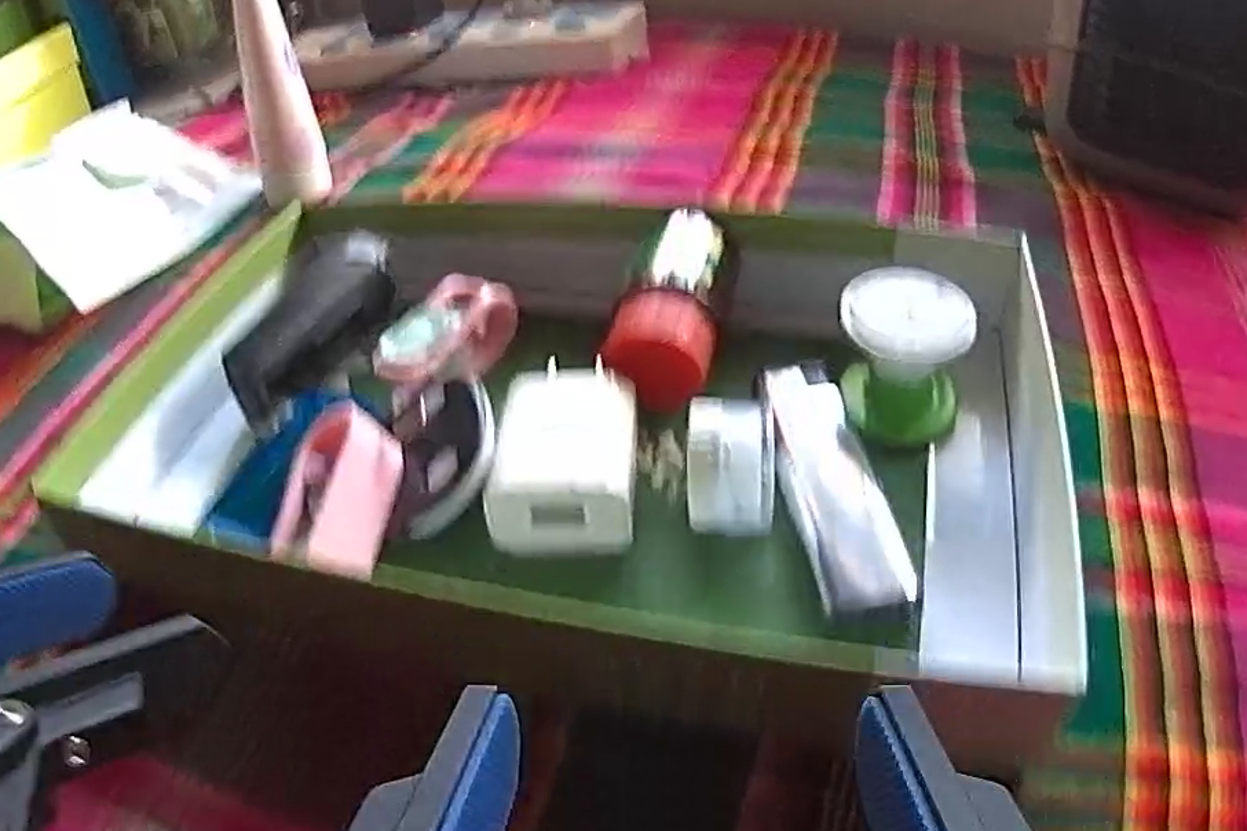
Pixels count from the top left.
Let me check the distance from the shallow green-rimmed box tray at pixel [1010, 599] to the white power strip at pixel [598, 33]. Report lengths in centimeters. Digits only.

38.7

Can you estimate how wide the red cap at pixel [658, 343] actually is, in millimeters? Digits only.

30

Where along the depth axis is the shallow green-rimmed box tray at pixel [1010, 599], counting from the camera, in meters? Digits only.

0.180

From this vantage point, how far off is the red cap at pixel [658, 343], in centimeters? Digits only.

20.7

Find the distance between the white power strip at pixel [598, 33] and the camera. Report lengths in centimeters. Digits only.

42.0

